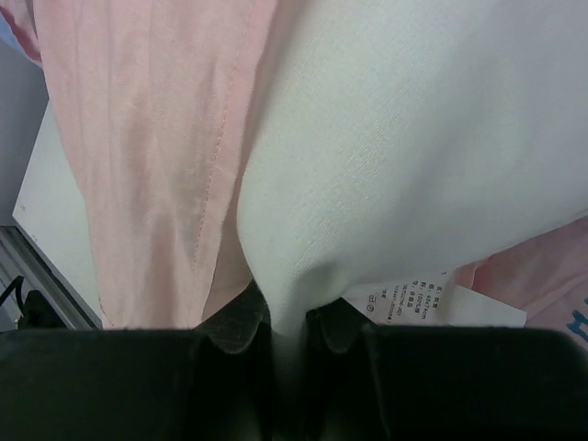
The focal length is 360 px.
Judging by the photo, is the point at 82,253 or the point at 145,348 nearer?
the point at 145,348

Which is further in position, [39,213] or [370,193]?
[39,213]

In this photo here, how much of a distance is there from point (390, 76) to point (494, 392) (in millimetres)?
85

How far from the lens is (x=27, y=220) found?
1.857 ft

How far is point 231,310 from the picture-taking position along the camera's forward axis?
0.093 metres

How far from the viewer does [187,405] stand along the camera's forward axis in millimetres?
35

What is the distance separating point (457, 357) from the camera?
0.032m

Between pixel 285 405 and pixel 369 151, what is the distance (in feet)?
0.230

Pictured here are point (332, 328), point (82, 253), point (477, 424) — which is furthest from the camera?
point (82, 253)

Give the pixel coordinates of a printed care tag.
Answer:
(432,299)

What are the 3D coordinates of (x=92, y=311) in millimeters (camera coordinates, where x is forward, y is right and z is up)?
(452, -245, -109)

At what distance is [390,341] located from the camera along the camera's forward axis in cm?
3.3

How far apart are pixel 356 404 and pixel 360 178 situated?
75 millimetres

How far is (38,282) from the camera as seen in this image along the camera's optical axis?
529 millimetres

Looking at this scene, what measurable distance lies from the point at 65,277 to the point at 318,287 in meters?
0.508

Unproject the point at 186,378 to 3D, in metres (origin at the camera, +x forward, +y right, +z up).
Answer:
(0.035, -0.010, -0.015)

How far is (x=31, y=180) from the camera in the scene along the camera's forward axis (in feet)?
1.869

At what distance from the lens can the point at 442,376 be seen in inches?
1.20
